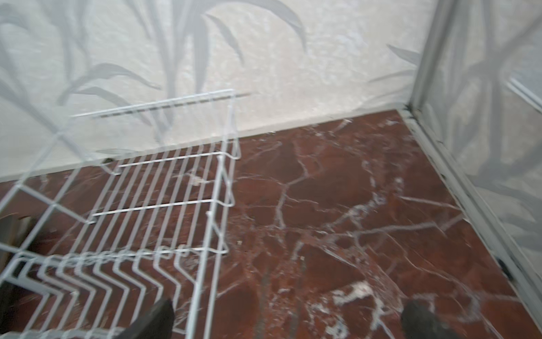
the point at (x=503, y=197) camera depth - 33.8 centimeters
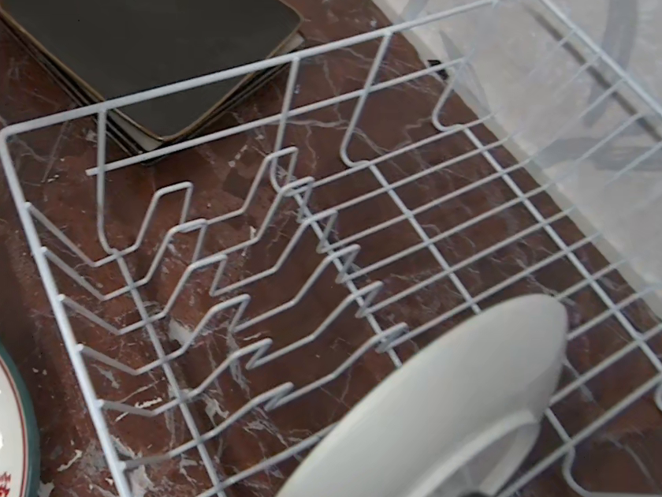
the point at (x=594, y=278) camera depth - 53.2 centimeters
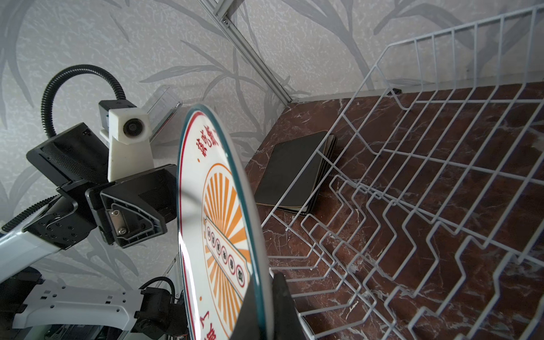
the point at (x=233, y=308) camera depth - 13.5 centimeters
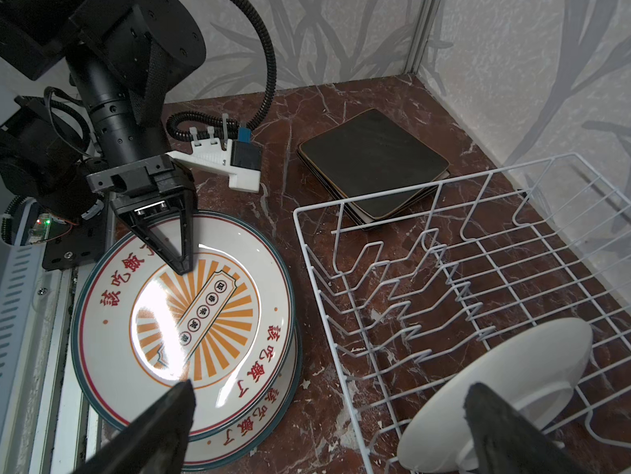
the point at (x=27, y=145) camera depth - 32.4 centimeters
